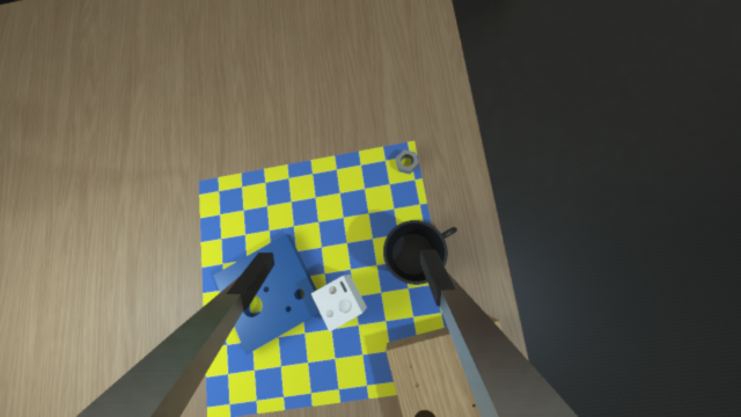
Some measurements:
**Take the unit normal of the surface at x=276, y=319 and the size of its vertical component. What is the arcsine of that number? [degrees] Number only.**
90

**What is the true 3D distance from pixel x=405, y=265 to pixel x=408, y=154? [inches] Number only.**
8

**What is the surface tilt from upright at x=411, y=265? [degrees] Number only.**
90

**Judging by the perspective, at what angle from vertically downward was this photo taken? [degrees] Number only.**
12

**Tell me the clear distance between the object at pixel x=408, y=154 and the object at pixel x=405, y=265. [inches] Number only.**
4

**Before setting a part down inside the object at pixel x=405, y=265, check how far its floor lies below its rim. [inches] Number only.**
3

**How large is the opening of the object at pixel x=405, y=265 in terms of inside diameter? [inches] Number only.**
4

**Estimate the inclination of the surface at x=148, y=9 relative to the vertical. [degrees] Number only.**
90

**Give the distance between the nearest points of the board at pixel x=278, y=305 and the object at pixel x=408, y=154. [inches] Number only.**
10

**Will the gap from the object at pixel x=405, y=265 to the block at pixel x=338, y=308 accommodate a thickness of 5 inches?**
no

